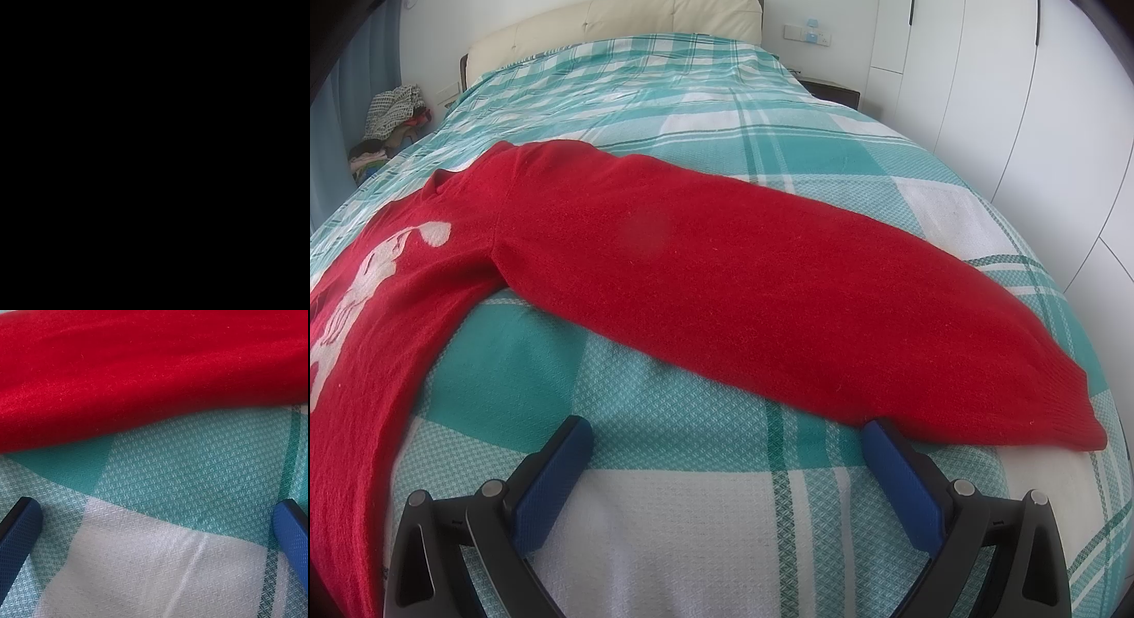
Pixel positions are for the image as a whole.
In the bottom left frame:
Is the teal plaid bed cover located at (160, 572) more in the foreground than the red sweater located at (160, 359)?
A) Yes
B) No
A)
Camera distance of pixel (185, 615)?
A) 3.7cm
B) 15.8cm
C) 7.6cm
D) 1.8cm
C)
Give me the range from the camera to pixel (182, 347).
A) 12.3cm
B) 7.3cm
A)
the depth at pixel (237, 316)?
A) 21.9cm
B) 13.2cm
B)
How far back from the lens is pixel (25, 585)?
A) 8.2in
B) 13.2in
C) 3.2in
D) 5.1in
C)
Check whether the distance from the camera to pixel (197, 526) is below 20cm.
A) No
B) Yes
B)
